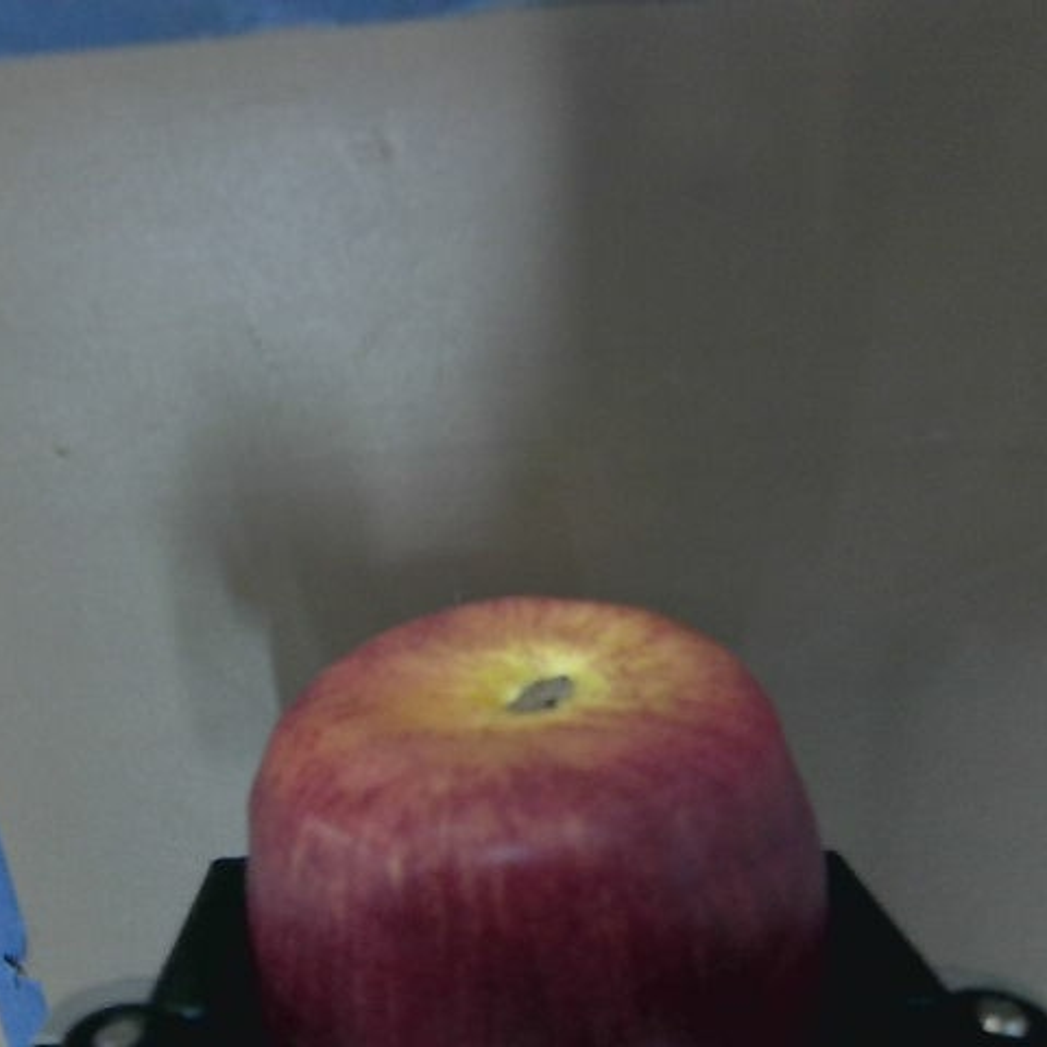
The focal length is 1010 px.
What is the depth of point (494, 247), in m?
0.14
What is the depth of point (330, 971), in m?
0.12
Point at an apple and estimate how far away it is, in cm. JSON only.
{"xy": [531, 819], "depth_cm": 11.9}
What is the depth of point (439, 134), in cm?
13.3
